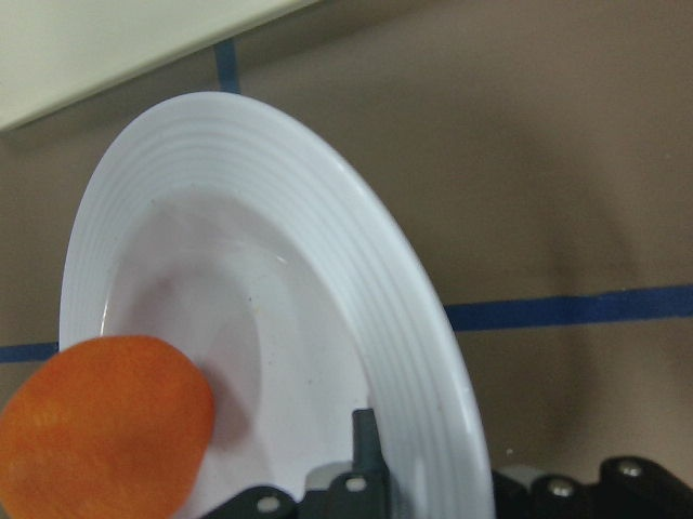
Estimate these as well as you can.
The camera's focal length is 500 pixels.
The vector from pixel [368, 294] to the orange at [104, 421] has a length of 0.104 metres.
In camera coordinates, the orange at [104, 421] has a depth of 0.166 metres.
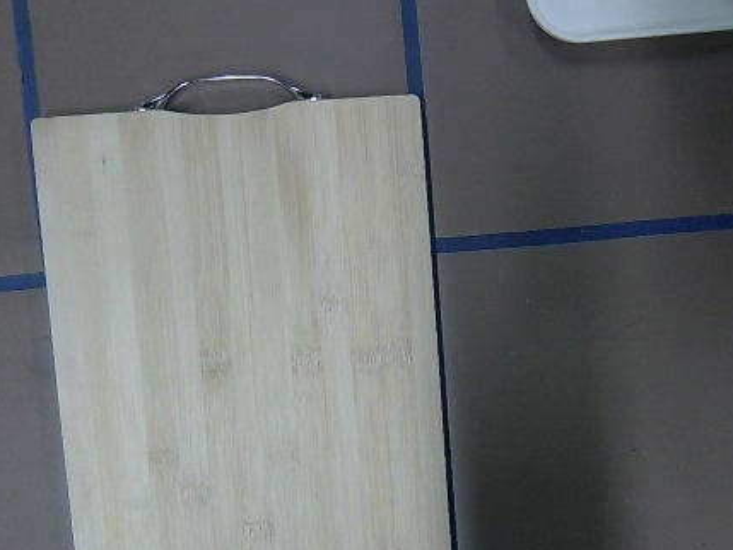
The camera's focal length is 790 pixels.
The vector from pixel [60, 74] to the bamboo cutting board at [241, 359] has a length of 0.210 metres.
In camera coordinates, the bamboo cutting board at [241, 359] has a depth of 0.513 metres.
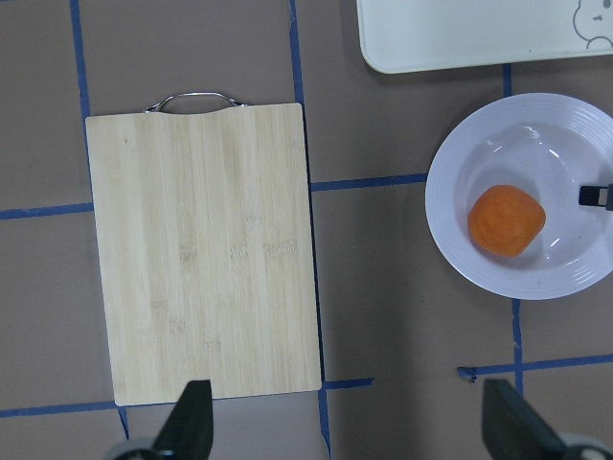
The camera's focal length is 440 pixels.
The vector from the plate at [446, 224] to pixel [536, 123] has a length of 0.152 metres.
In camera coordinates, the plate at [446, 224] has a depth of 0.501 metres.
